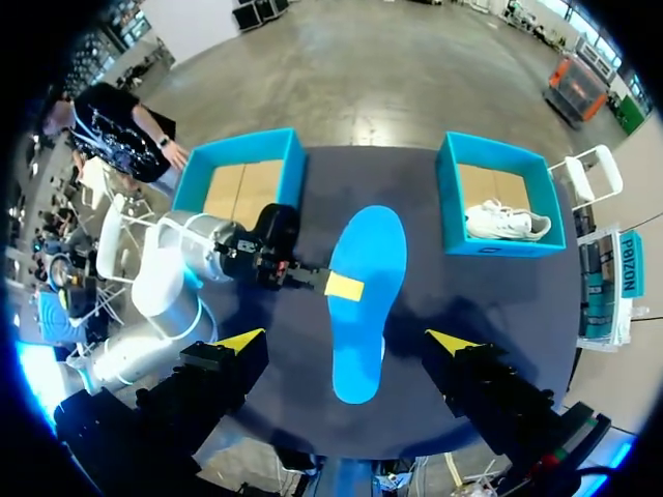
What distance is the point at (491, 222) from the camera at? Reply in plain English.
The point at (491, 222) has a depth from the camera of 46.6 cm.

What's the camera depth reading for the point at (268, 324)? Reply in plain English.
The estimated depth of the point at (268, 324) from the camera is 54.6 cm.

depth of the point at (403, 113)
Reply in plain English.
The point at (403, 113) is at a depth of 155.5 cm.

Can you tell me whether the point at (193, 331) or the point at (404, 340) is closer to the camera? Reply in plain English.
Weighing the point at (193, 331) against the point at (404, 340) for camera distance, the nearer is the point at (193, 331).

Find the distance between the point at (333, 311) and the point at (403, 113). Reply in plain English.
The distance of the point at (333, 311) from the point at (403, 113) is about 190.6 cm.

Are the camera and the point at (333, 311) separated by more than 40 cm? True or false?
false

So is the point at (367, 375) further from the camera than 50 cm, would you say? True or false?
false

